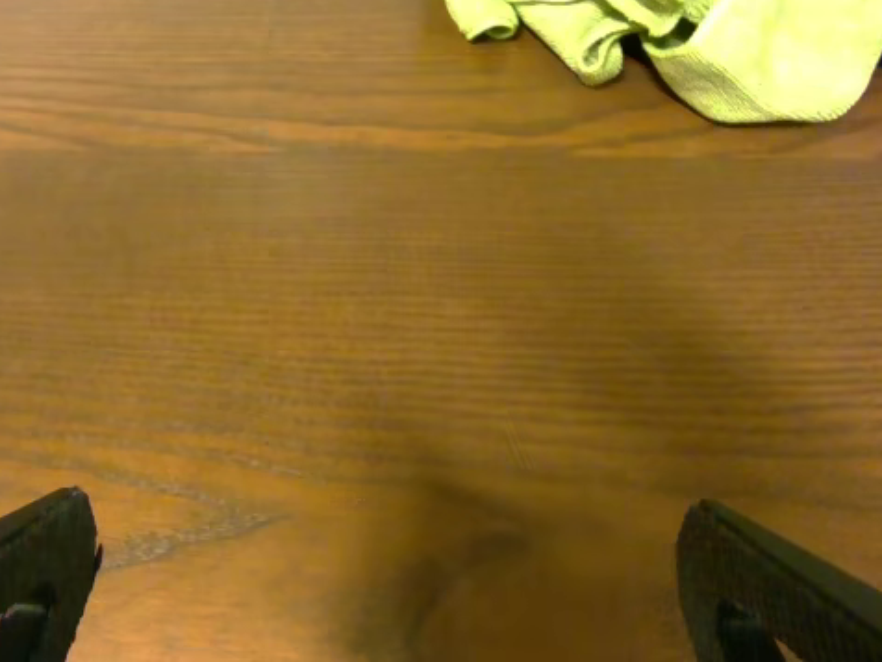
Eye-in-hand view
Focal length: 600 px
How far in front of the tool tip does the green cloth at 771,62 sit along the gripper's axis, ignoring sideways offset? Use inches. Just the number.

8.7

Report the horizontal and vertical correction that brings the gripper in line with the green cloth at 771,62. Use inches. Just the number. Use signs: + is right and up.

(6.8, 2.7)

